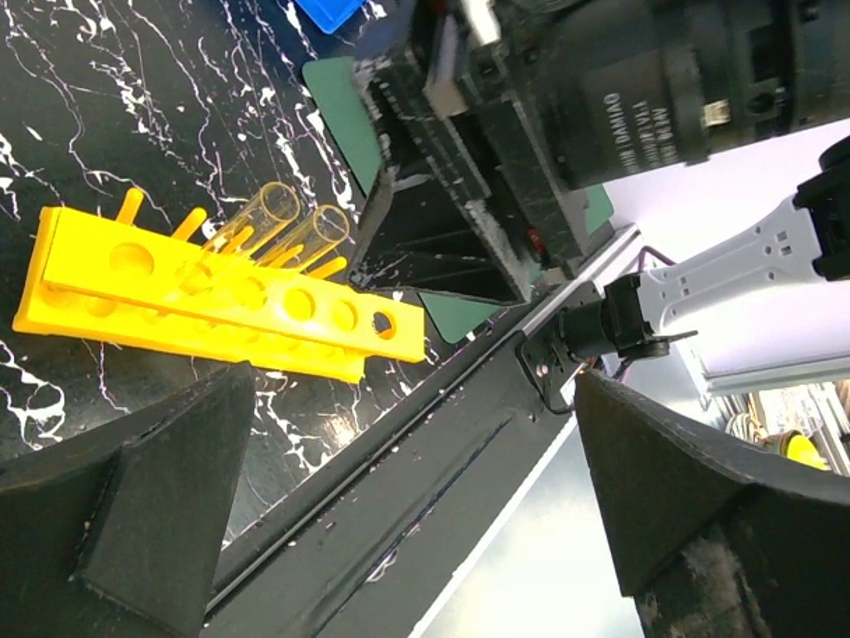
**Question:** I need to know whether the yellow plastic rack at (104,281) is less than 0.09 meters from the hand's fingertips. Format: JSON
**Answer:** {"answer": false}

